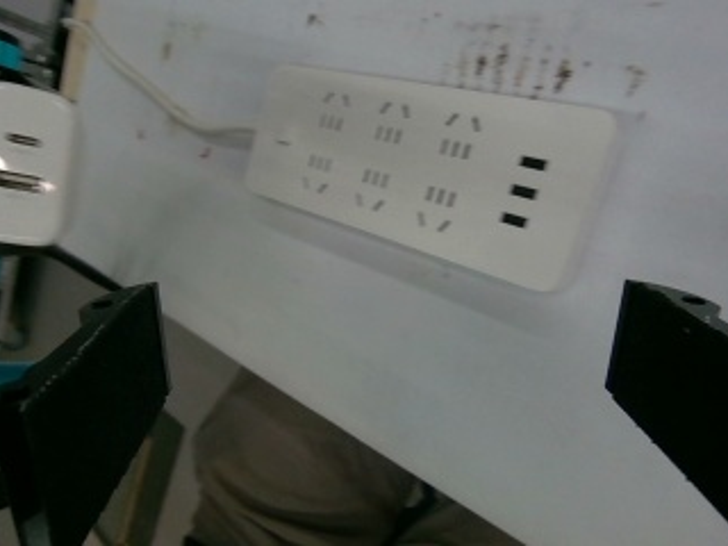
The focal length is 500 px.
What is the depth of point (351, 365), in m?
0.325
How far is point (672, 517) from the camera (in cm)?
22.3
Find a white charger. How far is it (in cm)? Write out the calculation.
Location: (21, 121)
Edges: (9, 241), (27, 88)
Span in the image = √((27 - 9)² + (241 - 88)²) = 154 px
Physical span ≈ 4.7 cm
Distance from the camera = focal length · physical span / span in the image = 500 · 4.7 / 154 = 15.3 cm
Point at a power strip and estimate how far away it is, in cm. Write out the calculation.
Location: (460, 171)
Edges: (408, 244), (447, 89)
Span in the image = √((447 - 408)² + (244 - 89)²) = 160 px
Physical span ≈ 8.3 cm
Distance from the camera = focal length · physical span / span in the image = 500 · 8.3 / 160 = 25.9 cm
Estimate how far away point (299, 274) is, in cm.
35.1
